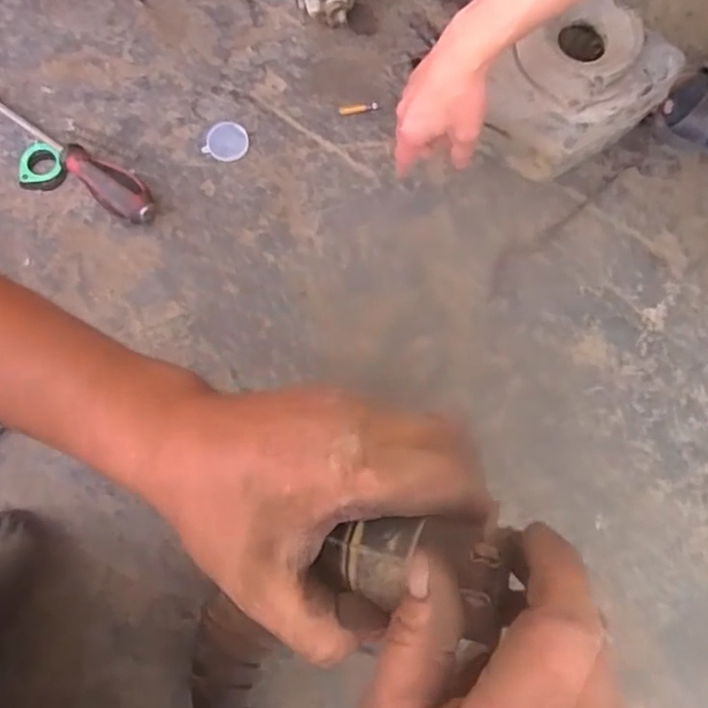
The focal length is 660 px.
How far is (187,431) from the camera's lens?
27.9 cm

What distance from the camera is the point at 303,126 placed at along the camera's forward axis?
73.7cm

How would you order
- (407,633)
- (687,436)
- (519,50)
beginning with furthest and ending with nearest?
(687,436) > (519,50) > (407,633)

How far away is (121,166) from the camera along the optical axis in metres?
0.704

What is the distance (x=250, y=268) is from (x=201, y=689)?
1.326ft

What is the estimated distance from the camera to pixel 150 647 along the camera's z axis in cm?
61.3

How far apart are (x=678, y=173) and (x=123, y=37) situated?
65.3 cm

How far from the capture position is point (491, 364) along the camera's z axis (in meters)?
0.717

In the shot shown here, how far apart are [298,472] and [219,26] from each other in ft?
2.204

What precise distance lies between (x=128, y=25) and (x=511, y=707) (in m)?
0.792

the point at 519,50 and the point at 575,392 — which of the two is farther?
the point at 575,392

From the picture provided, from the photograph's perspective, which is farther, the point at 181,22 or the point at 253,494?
the point at 181,22

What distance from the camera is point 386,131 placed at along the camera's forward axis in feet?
2.424

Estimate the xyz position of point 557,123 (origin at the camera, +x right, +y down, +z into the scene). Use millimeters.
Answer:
(196, -223, 645)

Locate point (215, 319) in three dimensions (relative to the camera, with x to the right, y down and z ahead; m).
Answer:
(-0.147, -0.036, 0.688)

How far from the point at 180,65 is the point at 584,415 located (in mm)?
592

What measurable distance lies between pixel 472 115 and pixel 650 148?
29.8 centimetres

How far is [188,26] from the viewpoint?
74.7cm

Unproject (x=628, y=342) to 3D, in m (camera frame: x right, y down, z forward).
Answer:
(0.289, -0.012, 0.718)

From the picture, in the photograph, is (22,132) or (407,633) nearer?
(407,633)

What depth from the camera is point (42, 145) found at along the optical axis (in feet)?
2.297

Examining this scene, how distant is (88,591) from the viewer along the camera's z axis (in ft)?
2.050

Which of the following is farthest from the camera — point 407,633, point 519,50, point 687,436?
point 687,436
